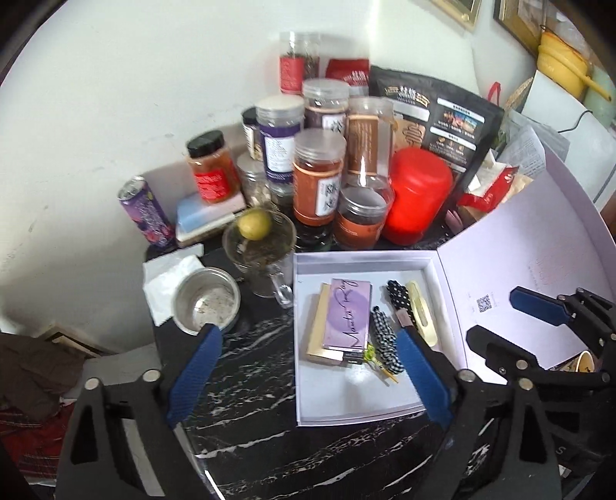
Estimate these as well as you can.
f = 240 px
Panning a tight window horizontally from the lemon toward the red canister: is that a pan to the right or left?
right
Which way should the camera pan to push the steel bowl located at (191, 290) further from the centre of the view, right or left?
right
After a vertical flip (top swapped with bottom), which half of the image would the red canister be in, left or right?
right
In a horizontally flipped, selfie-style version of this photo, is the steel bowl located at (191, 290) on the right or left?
right
